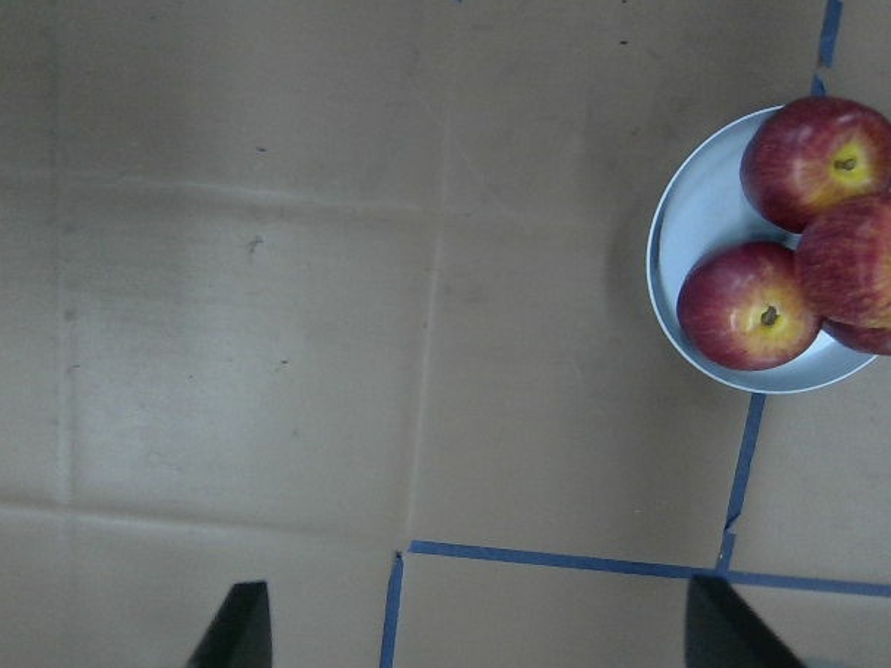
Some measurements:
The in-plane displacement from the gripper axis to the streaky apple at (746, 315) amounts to 173 millimeters to the right and 56 millimeters up.
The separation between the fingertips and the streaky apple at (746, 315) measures 299 millimeters.
